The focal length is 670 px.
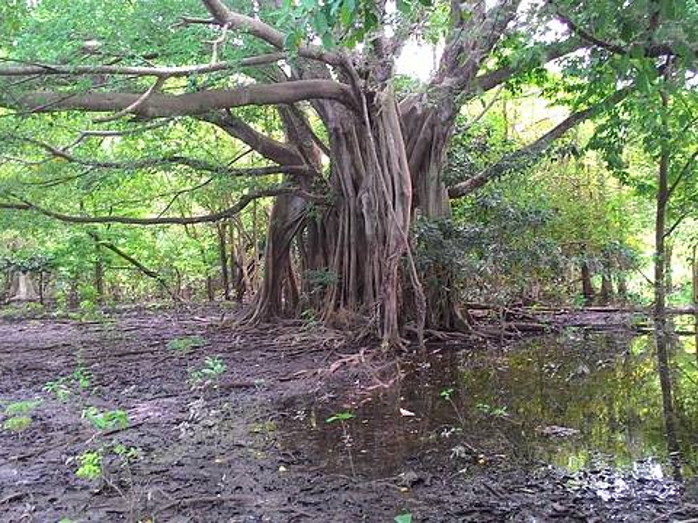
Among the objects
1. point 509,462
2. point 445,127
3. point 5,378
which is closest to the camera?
point 509,462

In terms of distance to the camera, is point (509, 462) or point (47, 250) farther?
point (47, 250)

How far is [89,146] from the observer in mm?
10001

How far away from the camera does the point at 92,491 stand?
3636mm

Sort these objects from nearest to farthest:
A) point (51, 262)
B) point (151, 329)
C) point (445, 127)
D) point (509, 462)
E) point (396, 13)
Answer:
point (509, 462) → point (396, 13) → point (445, 127) → point (151, 329) → point (51, 262)

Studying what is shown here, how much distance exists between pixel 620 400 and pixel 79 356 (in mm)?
6346

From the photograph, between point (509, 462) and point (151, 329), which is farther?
point (151, 329)

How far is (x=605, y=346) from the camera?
804 centimetres

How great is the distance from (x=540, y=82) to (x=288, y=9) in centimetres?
726

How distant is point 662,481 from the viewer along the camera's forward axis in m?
3.38

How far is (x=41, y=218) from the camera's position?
35.7 feet

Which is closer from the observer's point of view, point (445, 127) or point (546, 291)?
point (445, 127)

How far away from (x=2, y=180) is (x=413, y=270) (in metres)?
5.76

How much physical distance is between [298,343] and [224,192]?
3.99 metres

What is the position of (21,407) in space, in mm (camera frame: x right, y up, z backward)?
(-2585, -1156, -5511)

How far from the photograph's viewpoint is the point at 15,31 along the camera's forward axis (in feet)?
17.6

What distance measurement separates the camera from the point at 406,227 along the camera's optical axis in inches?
310

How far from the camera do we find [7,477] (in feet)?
13.1

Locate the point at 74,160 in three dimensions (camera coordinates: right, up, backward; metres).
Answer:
(-3.47, 1.28, -8.80)

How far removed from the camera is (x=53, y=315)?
49.0 ft

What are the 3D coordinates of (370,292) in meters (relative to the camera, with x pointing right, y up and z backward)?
(0.28, -0.41, -8.80)

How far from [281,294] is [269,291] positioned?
0.20m

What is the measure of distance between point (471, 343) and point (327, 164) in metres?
4.29
